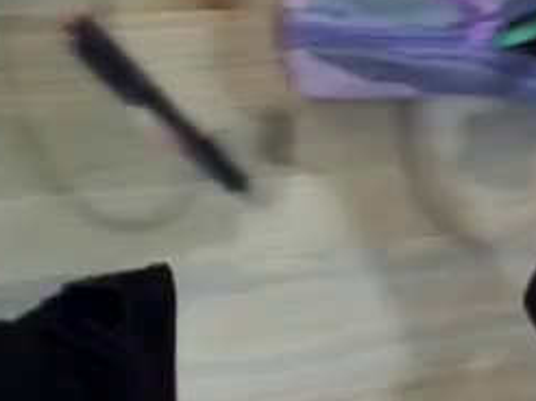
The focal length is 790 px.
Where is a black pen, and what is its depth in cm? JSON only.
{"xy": [99, 51], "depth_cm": 40.3}
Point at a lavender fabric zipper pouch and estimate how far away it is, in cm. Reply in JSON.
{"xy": [404, 5], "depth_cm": 36.8}
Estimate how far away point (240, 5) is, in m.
0.417
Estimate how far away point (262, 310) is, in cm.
46.7
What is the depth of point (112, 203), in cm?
42.5
